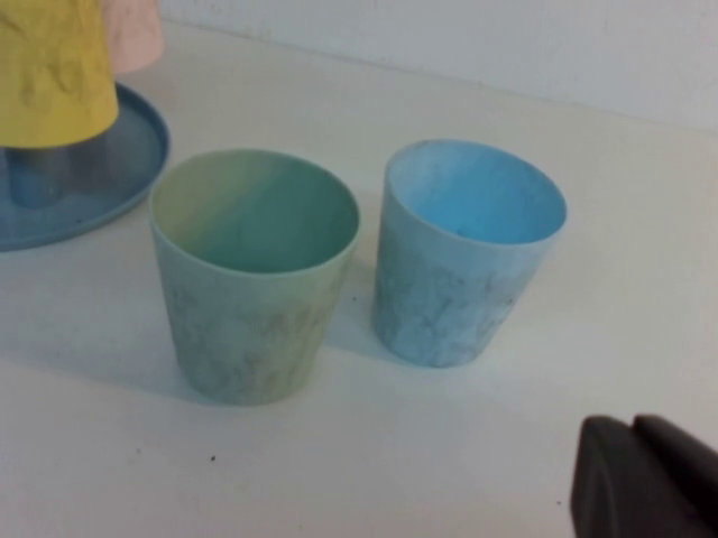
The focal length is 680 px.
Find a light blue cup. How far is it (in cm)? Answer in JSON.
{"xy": [466, 258], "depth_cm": 27.4}
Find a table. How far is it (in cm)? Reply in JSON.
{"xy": [450, 450], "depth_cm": 29.6}
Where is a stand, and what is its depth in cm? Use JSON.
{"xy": [83, 185], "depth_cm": 38.2}
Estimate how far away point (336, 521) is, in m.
0.261
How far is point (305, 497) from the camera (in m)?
0.267
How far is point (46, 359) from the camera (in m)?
0.293
